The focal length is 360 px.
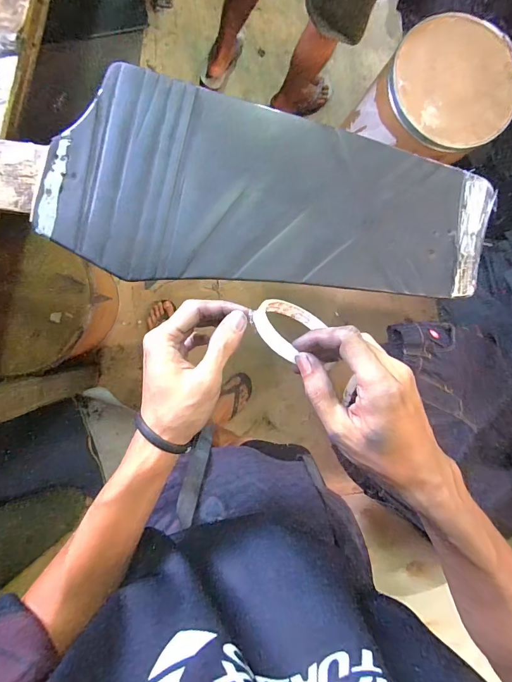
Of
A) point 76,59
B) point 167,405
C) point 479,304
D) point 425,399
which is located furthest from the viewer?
point 479,304

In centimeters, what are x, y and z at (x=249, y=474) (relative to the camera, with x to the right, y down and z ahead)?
(-1.0, 17.5, 49.4)

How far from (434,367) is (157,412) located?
0.806 metres

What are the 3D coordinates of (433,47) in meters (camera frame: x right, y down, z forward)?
(0.442, -0.737, 0.898)

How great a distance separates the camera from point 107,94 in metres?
0.437

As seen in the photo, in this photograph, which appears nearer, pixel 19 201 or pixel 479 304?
pixel 19 201

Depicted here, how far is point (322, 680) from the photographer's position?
244mm

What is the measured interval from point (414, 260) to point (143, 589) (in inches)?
19.37

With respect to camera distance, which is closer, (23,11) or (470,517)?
(470,517)

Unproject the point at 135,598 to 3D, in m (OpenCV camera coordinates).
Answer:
(-0.095, 0.199, 0.291)

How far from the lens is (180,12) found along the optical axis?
4.238 feet

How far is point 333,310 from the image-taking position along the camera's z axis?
1.434m

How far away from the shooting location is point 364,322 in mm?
1452

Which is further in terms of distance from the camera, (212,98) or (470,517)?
(212,98)

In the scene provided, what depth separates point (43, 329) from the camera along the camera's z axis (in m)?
0.851

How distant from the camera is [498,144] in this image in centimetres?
134.9

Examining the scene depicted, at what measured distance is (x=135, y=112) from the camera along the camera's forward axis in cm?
44.5

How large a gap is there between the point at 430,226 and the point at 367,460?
0.381 m

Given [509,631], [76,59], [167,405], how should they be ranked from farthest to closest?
[76,59] > [509,631] > [167,405]

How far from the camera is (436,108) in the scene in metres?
0.937

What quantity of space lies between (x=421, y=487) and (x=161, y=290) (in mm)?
1209

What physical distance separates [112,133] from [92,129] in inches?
1.02

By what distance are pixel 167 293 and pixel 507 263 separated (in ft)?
4.144
